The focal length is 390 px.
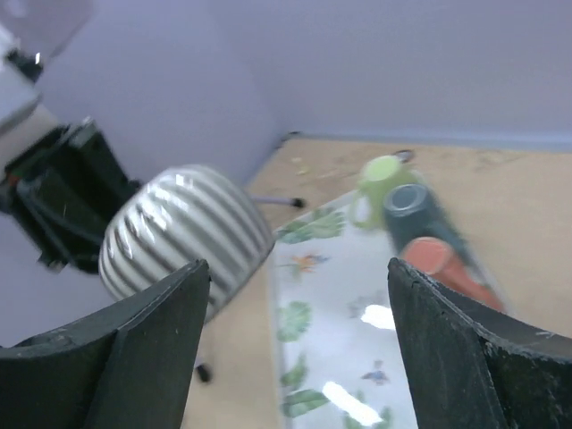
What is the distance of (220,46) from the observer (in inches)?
35.24

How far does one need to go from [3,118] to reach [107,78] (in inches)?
24.46

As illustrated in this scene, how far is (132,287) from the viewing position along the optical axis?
8.24 inches

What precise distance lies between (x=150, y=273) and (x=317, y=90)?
732 mm

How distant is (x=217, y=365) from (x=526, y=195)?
0.53m

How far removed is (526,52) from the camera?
0.53 meters

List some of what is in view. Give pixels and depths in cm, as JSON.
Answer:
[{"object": "green mug", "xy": [382, 174], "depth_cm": 55.9}, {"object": "dark teal mug", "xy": [408, 208], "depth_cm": 47.3}, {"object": "salmon mug", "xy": [448, 263], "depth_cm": 41.1}]

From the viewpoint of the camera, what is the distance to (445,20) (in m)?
0.56

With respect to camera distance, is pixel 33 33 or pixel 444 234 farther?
pixel 33 33

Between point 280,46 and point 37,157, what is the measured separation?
674 mm

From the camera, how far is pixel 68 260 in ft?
0.97

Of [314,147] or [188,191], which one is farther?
[314,147]

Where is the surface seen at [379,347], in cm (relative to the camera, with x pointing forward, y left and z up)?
(49.1, -12.0, -17.0)

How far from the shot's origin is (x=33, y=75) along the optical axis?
0.22m

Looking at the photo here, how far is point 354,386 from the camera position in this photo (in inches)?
18.64

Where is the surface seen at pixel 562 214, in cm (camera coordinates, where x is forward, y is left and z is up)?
(49.4, -36.5, 0.0)

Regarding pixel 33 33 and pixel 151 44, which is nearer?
pixel 33 33

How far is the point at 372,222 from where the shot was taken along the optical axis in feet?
2.06
